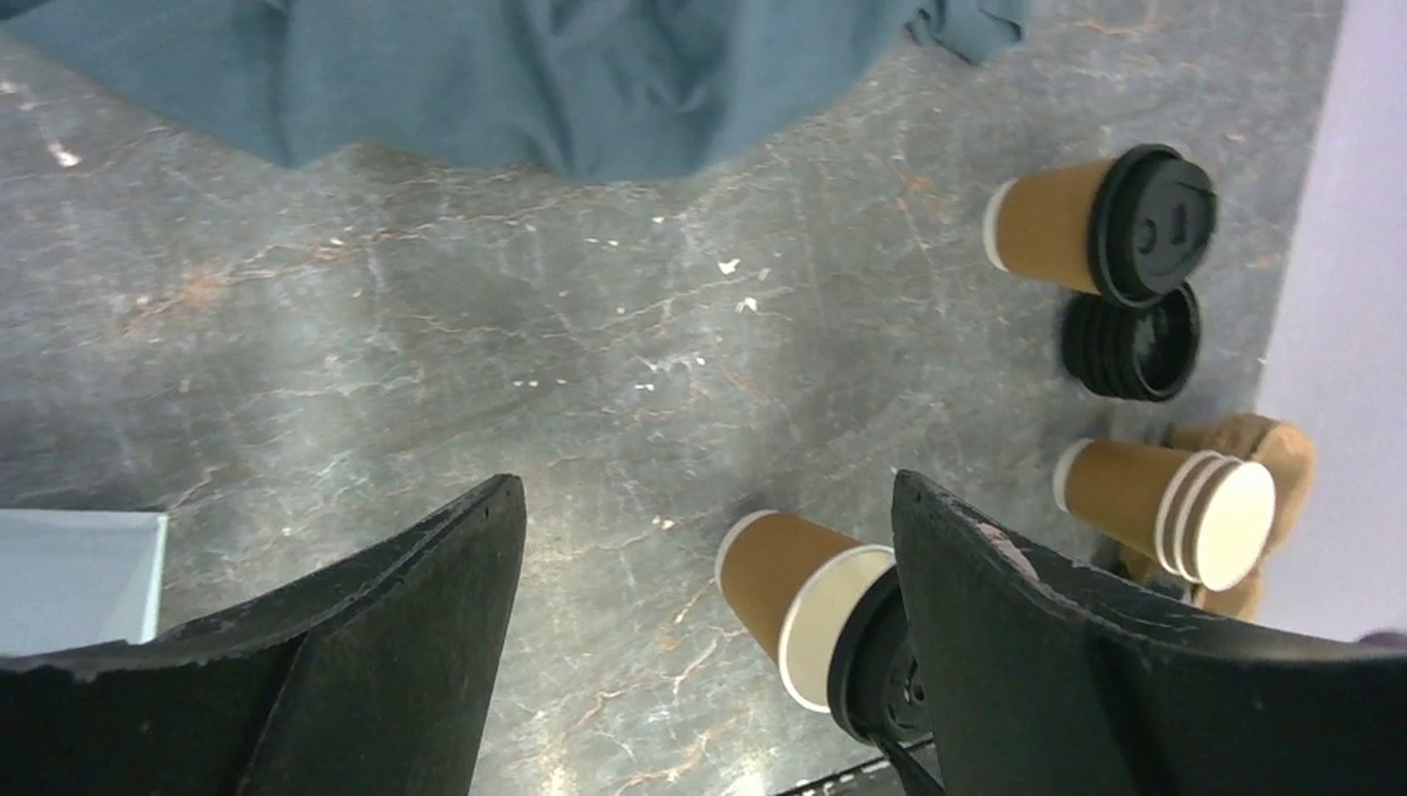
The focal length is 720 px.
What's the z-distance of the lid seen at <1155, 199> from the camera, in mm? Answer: ~376 mm.
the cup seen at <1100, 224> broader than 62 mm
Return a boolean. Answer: True
